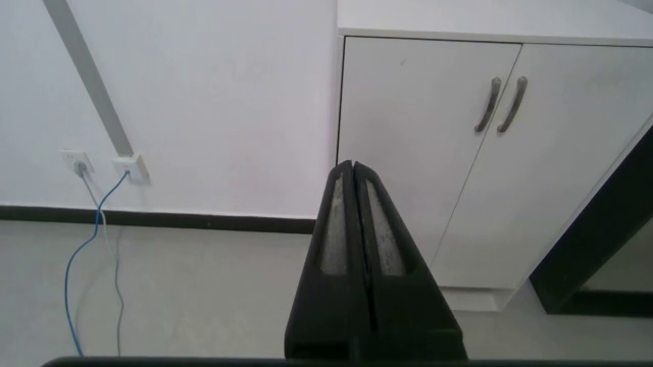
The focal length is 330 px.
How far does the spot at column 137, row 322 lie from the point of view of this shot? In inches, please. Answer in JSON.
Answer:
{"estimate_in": 37.7}
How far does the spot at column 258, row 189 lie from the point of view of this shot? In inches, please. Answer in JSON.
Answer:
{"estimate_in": 41.9}
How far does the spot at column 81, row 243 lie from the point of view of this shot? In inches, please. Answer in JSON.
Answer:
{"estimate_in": 44.8}
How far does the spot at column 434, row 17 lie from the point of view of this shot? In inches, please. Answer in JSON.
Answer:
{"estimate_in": 18.7}
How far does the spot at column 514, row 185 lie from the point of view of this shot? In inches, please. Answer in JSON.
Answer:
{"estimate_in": 25.2}
